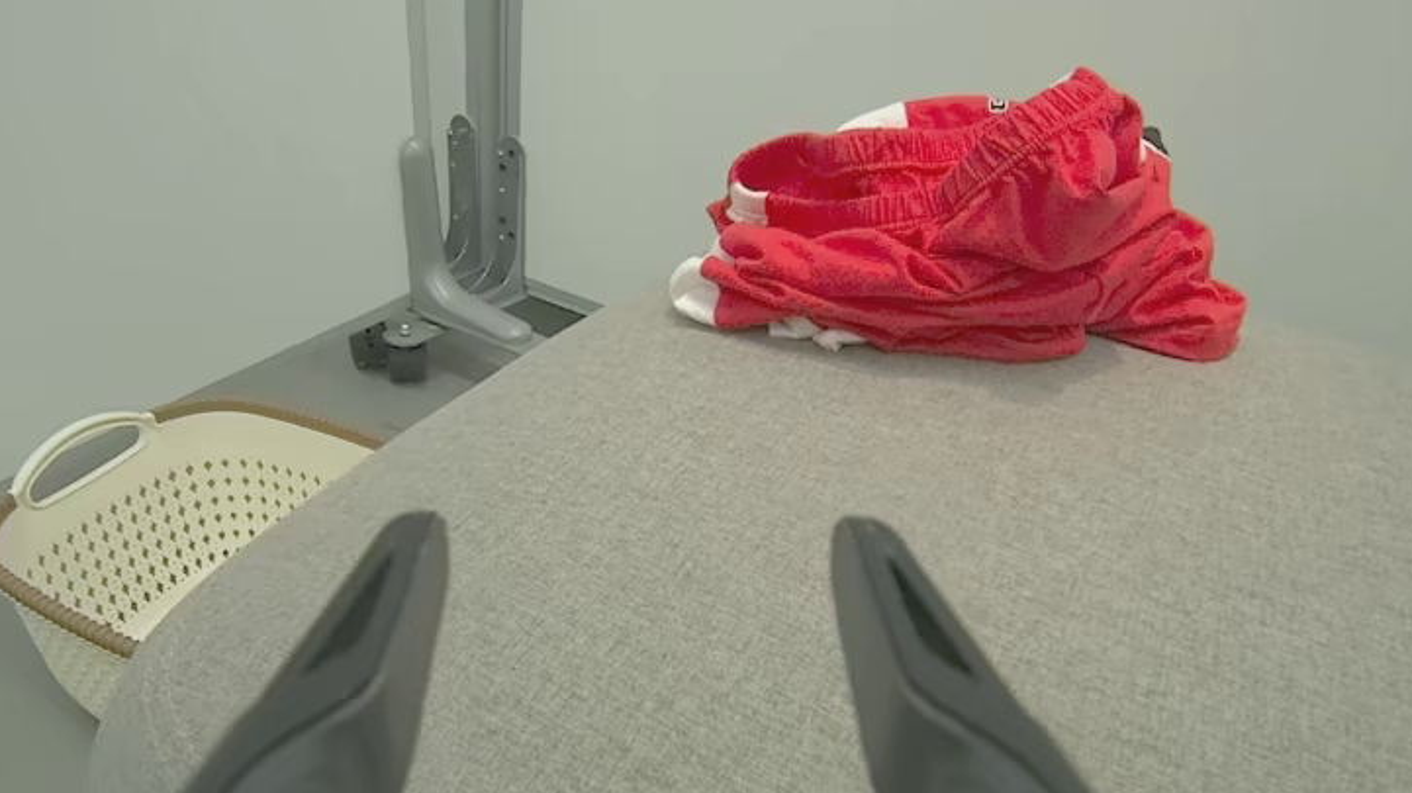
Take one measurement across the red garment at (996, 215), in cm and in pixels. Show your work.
True size ≈ 19.3 cm
Edge pixels: (715, 218), (1185, 214)
Size in the image = √((1185 − 715)² + (218 − 214)²) = 470 px
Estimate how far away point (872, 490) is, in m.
0.321
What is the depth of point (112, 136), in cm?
71.0
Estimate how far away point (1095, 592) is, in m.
0.283
